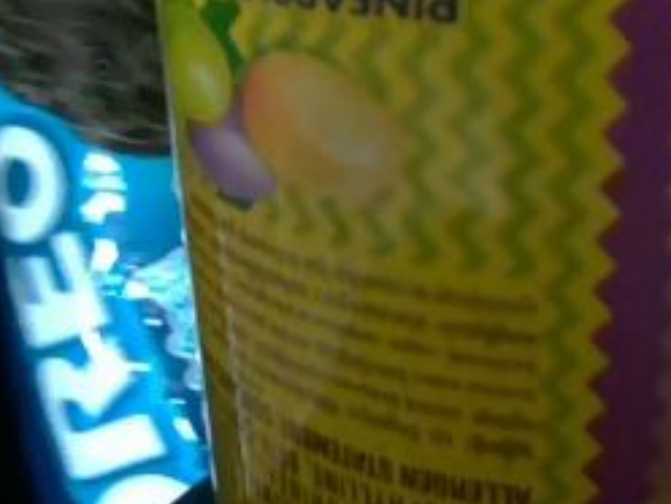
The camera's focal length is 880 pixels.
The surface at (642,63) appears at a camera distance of five centimetres.
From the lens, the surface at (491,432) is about five centimetres away.
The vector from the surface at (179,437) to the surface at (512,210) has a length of eleven centimetres.
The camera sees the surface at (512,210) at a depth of five centimetres.
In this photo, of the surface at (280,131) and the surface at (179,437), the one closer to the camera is the surface at (280,131).
